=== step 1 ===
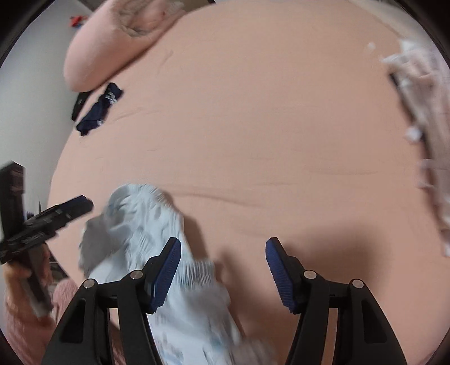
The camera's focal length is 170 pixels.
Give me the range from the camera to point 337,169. 14.7 centimetres
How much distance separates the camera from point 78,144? 44.1 centimetres
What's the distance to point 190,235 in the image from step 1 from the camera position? 18.5 centimetres
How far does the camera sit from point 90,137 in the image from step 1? 39.6 centimetres
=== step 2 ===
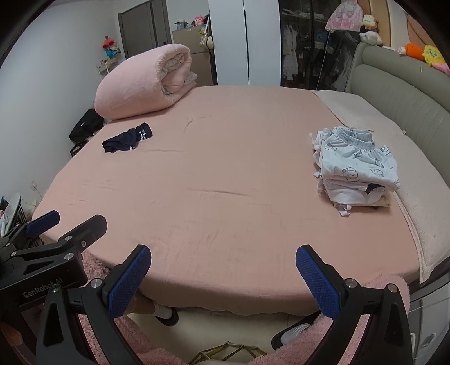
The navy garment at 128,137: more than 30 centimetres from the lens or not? yes
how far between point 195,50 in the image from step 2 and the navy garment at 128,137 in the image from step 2 172.0 centimetres
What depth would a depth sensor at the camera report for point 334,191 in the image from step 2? 36.4 centimetres
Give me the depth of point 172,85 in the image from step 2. 93.6 centimetres
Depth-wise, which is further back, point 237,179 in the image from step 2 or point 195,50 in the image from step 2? point 195,50 in the image from step 2
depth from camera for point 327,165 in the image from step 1 15.2 centimetres
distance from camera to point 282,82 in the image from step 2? 172.0 centimetres
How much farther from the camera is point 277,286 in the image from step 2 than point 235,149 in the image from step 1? 8.1 centimetres
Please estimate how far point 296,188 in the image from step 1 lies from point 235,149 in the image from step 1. 8.1 centimetres
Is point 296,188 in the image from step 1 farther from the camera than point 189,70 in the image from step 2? no
